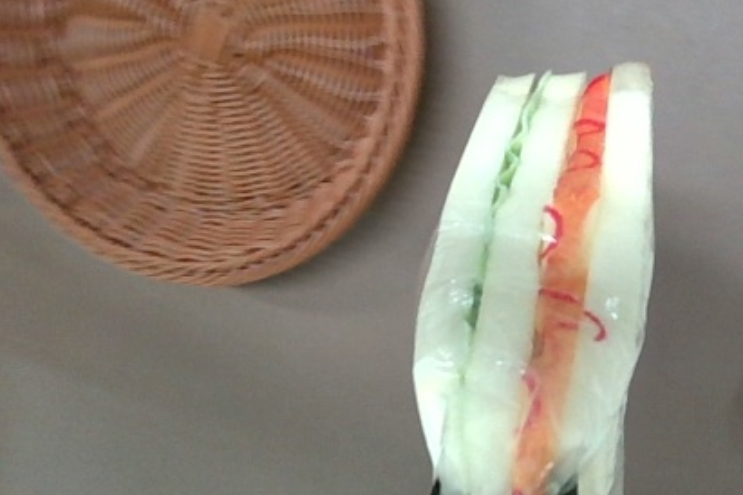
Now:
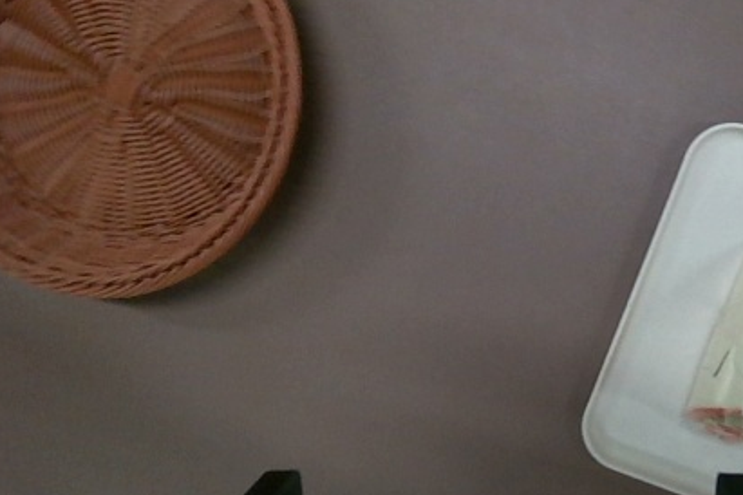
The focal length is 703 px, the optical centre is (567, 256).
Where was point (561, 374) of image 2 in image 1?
[725, 369]
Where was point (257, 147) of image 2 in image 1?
[369, 105]
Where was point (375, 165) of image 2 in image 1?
hidden
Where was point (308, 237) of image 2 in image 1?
[428, 210]
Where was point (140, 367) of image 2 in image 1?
[247, 353]
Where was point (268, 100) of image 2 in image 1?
[379, 48]
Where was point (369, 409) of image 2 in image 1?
hidden
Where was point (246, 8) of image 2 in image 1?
out of view
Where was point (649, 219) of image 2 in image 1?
out of view
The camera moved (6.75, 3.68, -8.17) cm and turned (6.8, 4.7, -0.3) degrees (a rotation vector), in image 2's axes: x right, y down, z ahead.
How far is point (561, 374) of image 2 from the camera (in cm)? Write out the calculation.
Same point in image 1: (725, 369)
Lens distortion: small
Corrected for the turn = (725, 369) rotated by (-6.8, -4.7, 0.3) degrees = (668, 455)
Parallax in x = 668 - 561 = 107 px
Pixels from centre = 668 - 567 = 101 px
Depth = (focal length * move right - pixels from centre * move ahead) / parallax = (703 * 6.75 - 101 * (-8.17)) / 107 = (4745.25 - (-825.17)) / 107 = 5570.42 / 107 = 52.1 cm
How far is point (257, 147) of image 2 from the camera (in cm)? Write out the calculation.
Same point in image 1: (369, 105)
Lens distortion: small
Corrected for the turn = (369, 105) rotated by (-6.8, -4.7, 0.3) degrees = (310, 187)
Parallax in x = 310 - 257 = 53 px
Pixels from centre = 310 - 567 = -257 px
Depth = (focal length * move right - pixels from centre * move ahead) / parallax = (703 * 6.75 - (-257) * (-8.17)) / 53 = (4745.25 - 2099.69) / 53 = 2645.56 / 53 = 49.9 cm
